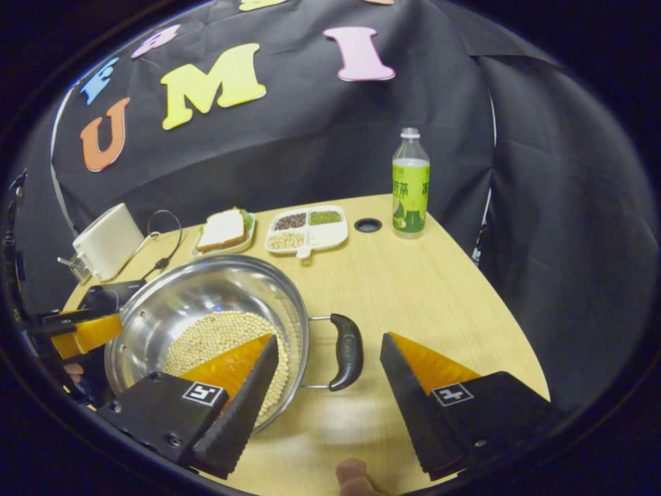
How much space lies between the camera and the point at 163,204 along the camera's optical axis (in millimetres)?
619

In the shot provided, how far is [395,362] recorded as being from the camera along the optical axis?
108 mm

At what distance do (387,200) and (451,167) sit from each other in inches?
12.41

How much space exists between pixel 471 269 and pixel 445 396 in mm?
292

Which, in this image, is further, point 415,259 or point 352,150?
point 352,150

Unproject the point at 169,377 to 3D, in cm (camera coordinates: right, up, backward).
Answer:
(-7.2, -6.5, -6.3)

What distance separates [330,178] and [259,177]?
8.76 inches

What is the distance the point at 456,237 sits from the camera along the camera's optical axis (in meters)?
0.78

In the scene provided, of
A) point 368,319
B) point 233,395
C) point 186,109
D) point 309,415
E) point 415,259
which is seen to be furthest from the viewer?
point 186,109

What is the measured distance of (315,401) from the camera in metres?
0.17

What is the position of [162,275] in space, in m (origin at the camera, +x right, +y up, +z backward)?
(-0.243, -0.043, -0.252)

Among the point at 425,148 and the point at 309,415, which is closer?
the point at 309,415

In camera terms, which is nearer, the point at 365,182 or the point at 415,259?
the point at 415,259

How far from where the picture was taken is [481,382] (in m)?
0.06

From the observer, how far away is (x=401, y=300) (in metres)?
0.27

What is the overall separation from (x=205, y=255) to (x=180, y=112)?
22.49 inches

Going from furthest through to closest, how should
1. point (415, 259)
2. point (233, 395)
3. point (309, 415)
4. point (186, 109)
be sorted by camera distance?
1. point (186, 109)
2. point (415, 259)
3. point (309, 415)
4. point (233, 395)

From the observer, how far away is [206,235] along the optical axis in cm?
43.4

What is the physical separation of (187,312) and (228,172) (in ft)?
1.72

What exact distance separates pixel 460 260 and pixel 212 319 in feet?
1.30

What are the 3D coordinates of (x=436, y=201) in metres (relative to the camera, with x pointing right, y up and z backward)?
(0.368, 0.184, -0.690)

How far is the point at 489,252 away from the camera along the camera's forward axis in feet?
2.44

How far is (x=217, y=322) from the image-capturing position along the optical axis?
0.27m
